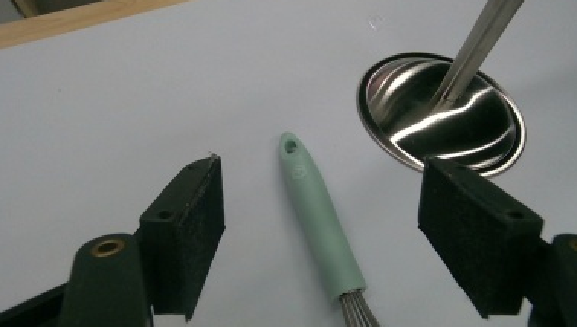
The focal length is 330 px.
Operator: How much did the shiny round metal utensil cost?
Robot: Can't tell from the photo
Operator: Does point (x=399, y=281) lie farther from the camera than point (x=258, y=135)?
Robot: no
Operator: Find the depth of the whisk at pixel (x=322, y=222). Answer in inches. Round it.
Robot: about 8 inches
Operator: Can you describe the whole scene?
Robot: A whisk with a pale green handle lies on a light-coloured surface between two dark gripper jaws. To the upper right is a shiny, round metal utensil with a long handle. A strip of light wood-coloured edging runs along the top left.
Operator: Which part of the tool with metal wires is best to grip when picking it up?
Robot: Its handle, not the wires
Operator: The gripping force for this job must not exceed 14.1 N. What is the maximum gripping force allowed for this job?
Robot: The maximum gripping force allowed is 14.1 N.
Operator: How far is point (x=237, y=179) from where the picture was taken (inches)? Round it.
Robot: about 10 inches
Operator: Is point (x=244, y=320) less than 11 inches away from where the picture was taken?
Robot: yes
